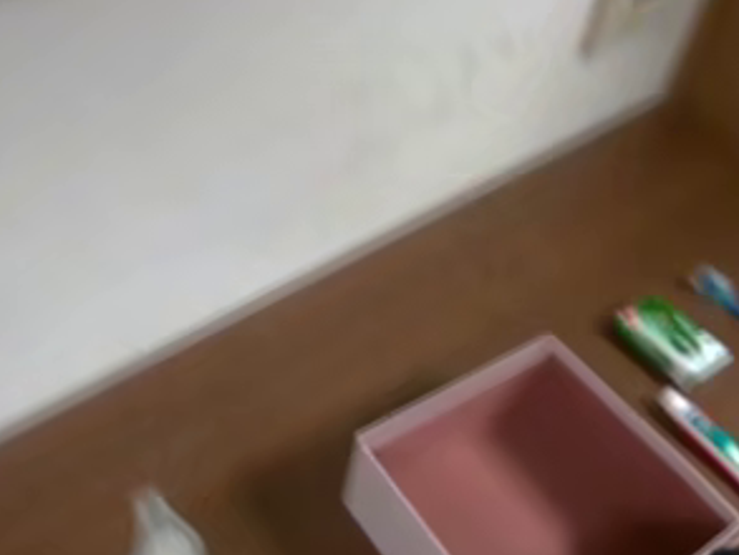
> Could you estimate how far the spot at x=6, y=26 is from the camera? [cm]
44.7 cm.
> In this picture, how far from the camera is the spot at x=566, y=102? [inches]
37.9 in.
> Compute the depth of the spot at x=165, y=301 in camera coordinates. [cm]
69.7 cm.
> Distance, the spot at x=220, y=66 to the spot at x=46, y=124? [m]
0.131 m.
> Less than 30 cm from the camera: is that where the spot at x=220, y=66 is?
No.
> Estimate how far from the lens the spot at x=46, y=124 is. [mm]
505 mm.
